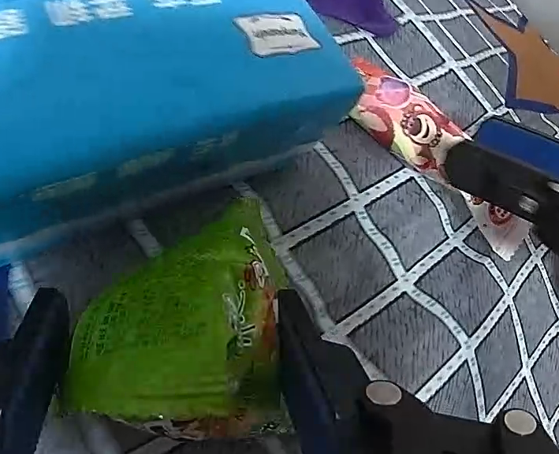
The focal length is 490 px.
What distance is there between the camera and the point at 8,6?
0.320 ft

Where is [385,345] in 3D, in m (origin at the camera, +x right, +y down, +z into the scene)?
(0.040, 0.043, 0.173)

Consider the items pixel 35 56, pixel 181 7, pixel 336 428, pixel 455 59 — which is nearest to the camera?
pixel 336 428

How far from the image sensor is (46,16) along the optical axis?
10.2 centimetres

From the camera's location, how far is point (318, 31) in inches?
5.76

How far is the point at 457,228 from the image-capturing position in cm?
22.2

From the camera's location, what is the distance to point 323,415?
80 millimetres

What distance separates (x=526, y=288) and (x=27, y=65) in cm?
22.9

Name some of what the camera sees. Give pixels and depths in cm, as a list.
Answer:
- blue tissue pack [66,94]: 9.8 cm
- green snack pack [175,338]: 9.0 cm

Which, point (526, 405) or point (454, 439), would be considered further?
point (526, 405)

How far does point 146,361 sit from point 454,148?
0.14 metres

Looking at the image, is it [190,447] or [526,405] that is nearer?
[190,447]

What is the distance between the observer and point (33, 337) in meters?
0.09

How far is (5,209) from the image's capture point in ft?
0.30

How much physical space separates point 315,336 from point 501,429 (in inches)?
1.73

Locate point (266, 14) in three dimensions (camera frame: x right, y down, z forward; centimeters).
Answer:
(-0.2, -6.3, 13.7)

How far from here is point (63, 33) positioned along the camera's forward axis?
0.10 meters
